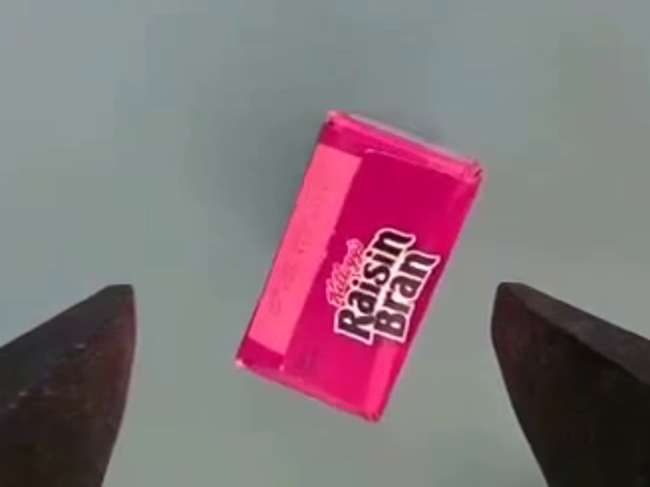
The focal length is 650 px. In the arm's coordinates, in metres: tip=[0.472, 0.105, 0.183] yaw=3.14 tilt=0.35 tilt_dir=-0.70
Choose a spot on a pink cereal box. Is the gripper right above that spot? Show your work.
Pink cereal box: at (388, 189)
Going straight down, the gripper lands at: (369, 254)
Gap right in the image ~ 0.004 m
Gap up in the image ~ 0.016 m
Image right, in the arm's axes = (cos(yaw), sin(yaw)) = (cos(3.14), sin(3.14)) = (-1.000, 0.002)
Image up, in the arm's axes = (-sin(yaw), cos(yaw)) = (-0.002, -1.000)
Move = gap right * image right + gap up * image up = 0.004 * (-1.000, 0.002) + 0.016 * (-0.002, -1.000) = (-0.004, -0.016) m
Goal = tip + move = (0.472, 0.105) + (-0.004, -0.016) = (0.468, 0.089) m
Length of the move = sqrt((-0.004)**2 + (-0.016)**2) = 0.016 m
Lined up (within 0.02 m)? 0.016 < 0.02, so yes
